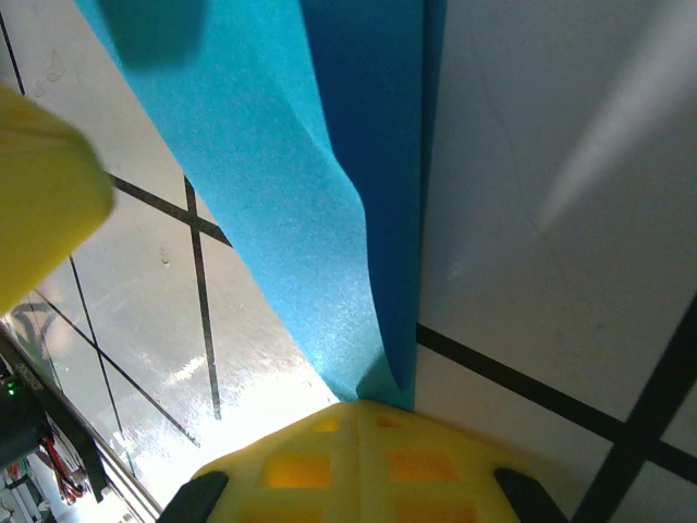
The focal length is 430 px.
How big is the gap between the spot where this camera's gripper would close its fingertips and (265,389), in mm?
35

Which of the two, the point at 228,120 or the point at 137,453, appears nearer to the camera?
the point at 228,120

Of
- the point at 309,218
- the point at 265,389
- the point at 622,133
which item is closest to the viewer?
the point at 622,133

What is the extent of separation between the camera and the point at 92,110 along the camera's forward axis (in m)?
0.124

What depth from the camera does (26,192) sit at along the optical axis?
0.071 meters

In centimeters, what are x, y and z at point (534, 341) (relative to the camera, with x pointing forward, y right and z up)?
(6.2, 2.7, -1.1)

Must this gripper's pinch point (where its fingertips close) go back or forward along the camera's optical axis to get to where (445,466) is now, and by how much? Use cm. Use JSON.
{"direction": "back", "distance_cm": 2.5}

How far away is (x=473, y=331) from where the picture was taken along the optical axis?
0.068 m

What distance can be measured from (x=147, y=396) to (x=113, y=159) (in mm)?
109

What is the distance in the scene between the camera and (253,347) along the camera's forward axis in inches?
4.48

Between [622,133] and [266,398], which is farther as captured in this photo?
[266,398]

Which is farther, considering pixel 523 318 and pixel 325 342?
pixel 325 342

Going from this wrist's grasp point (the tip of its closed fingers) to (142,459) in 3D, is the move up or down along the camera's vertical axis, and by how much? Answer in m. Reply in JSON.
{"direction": "down", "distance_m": 0.072}

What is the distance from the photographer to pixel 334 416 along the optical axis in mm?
82

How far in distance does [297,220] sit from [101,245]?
117 millimetres

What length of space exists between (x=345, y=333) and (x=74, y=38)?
0.361ft

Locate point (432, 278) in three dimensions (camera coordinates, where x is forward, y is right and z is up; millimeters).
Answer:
(69, 14, -2)

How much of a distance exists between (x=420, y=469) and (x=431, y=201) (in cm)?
4.4

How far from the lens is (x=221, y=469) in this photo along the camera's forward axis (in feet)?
0.214

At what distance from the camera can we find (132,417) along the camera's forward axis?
0.713ft

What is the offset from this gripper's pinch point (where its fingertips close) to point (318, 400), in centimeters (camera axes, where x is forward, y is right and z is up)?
(1.0, -0.9, 0.2)

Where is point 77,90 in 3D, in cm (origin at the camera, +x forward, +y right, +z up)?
(12.5, -7.9, 5.1)

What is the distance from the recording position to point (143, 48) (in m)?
0.089

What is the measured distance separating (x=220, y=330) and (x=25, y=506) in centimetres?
140.1

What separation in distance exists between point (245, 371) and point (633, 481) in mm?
92

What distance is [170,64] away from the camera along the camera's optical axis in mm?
84

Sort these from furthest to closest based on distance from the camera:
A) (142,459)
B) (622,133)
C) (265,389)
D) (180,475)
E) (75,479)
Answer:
(75,479), (142,459), (180,475), (265,389), (622,133)
